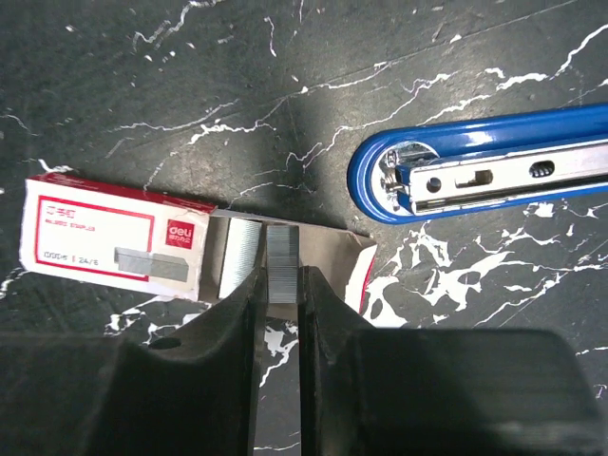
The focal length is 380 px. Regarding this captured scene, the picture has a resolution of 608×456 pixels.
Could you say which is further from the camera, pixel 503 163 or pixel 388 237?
pixel 388 237

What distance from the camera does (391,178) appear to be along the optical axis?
0.140 m

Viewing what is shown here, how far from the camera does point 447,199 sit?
125mm

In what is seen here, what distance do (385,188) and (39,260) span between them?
13.4cm

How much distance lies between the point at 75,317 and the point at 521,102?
0.208m

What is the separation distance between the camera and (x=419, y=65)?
14.0 centimetres

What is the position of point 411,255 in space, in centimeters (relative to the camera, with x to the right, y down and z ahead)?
(4.6, 1.0, 16.0)

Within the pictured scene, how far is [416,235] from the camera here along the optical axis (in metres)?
0.158

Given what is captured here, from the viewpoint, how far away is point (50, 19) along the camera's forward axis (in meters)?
0.135

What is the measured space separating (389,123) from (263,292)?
81mm

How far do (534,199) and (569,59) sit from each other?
5.9 cm

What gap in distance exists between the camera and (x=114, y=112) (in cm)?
14.3

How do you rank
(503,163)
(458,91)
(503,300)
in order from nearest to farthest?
(503,163) < (458,91) < (503,300)

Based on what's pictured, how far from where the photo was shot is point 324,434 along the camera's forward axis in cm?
6.9

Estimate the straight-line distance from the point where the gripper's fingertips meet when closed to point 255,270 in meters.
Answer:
0.017

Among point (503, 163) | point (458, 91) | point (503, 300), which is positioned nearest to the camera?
point (503, 163)

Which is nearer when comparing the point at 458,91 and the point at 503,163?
the point at 503,163

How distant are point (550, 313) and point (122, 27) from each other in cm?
21.4

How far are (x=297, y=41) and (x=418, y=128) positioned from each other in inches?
2.19

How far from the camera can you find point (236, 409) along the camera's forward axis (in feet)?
0.217

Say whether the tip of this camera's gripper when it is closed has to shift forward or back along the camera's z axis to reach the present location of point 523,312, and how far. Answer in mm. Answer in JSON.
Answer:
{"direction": "forward", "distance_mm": 19}

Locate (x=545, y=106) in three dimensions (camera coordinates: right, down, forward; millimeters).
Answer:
(95, -49, 145)

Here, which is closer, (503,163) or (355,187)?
(503,163)

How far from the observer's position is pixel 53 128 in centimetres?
14.5

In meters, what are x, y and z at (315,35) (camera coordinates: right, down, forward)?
(0.004, -0.072, 0.137)

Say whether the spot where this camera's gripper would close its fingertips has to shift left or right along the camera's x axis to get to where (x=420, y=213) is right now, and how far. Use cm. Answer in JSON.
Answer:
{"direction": "right", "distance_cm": 4.5}

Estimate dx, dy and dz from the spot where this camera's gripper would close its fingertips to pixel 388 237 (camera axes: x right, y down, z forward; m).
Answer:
(0.043, -0.014, 0.008)
